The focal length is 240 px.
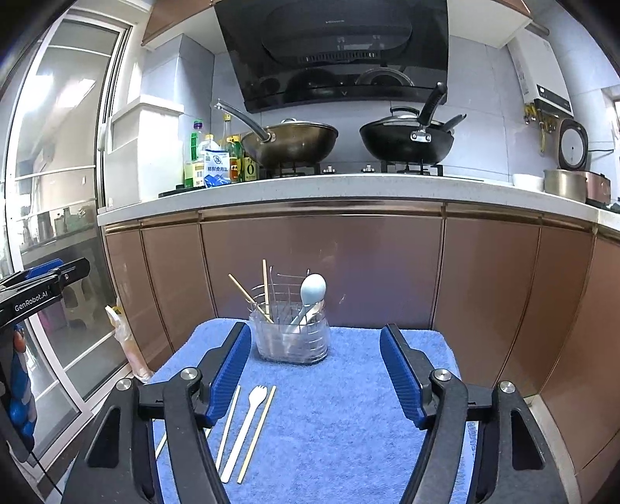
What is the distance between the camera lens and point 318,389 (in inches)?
14.20

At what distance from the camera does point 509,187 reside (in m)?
0.363

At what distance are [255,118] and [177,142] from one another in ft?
1.391

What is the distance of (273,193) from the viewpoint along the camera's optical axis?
468 millimetres

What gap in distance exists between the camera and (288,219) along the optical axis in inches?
19.22

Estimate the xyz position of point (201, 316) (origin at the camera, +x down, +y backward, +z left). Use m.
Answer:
(0.153, -0.626, 0.332)

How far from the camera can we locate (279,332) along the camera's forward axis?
408 mm

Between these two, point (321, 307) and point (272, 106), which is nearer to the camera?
point (321, 307)

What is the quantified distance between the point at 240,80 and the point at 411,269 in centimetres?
98.5

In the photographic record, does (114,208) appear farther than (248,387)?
Yes

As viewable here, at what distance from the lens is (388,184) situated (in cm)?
42.1

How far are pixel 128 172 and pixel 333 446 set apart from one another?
0.853 m

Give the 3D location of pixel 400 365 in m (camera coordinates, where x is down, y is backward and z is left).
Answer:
(0.040, -0.083, -0.033)

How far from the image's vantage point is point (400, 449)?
0.760 feet

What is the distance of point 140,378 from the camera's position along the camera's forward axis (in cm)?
82.7

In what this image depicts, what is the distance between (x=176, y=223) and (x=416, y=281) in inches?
23.81

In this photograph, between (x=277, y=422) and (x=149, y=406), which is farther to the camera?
(x=277, y=422)

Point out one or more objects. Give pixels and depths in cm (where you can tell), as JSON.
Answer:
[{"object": "blue towel", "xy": [348, 427], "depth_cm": 28.2}, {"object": "pale blue spoon", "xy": [312, 289], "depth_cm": 37.0}, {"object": "clear utensil holder", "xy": [288, 337]}, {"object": "white fork", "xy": [248, 423], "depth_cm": 28.9}]
